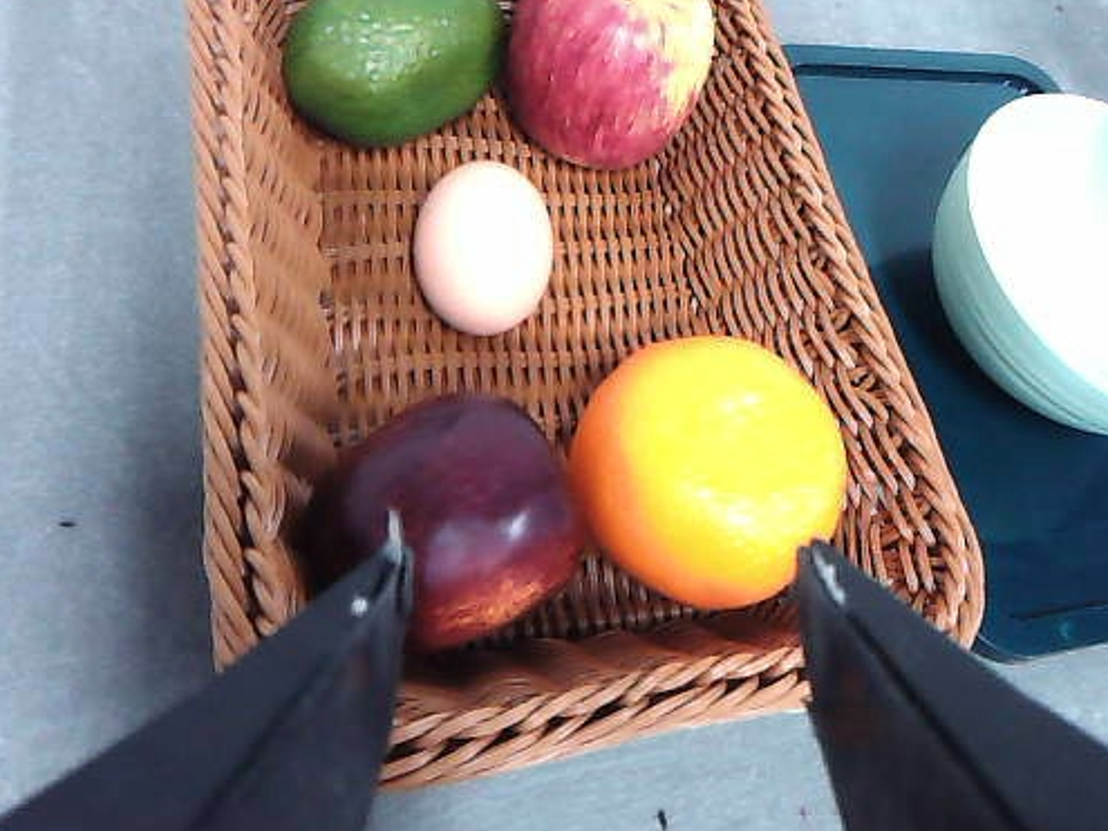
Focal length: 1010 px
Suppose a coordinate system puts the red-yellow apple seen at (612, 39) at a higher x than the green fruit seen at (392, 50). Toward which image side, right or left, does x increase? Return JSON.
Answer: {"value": "right"}
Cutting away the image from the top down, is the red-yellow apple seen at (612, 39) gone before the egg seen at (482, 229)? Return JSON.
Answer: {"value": "yes"}
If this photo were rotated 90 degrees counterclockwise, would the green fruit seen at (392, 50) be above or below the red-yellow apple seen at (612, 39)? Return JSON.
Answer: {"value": "below"}
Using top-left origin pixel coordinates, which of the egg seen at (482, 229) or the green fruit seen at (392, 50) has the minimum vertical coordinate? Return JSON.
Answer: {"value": "the green fruit"}
